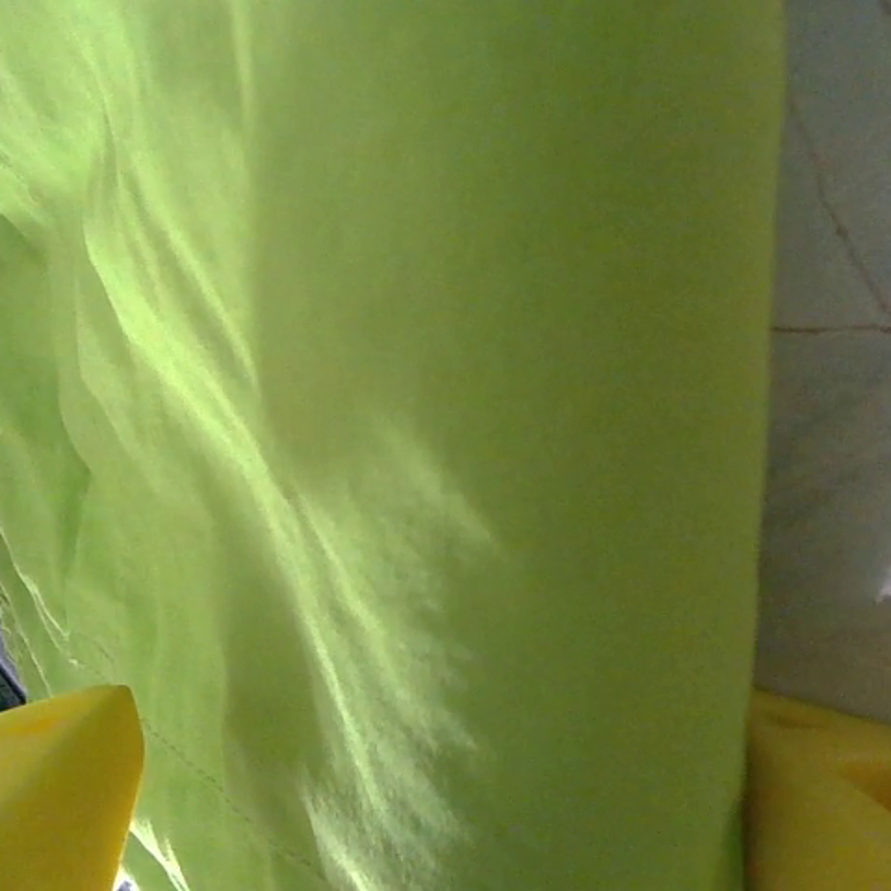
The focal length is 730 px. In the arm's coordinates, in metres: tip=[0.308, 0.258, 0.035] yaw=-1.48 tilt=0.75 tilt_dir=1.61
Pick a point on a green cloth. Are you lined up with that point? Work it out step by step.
Green cloth: pixel (335, 323)
Spot straight below the gripper: (405, 723)
Gap right in the image ≈ -0.009 m
Gap up in the image ≈ 0.050 m
Image right, in the arm's axes = (cos(yaw), sin(yaw)) = (cos(-1.48), sin(-1.48)) = (0.091, -0.996)
Image up, in the arm's axes = (-sin(yaw), cos(yaw)) = (0.996, 0.091)
Move = gap right * image right + gap up * image up = -0.009 * (0.091, -0.996) + 0.050 * (0.996, 0.091) = (0.049, 0.014) m
Target = tip + move = (0.308, 0.258) + (0.049, 0.014) = (0.357, 0.272) m
Distance to move = sqrt(0.049^2 + 0.014^2) = 0.051 m
Lined up (within 0.02 m)? 0.051 >= 0.02, so no
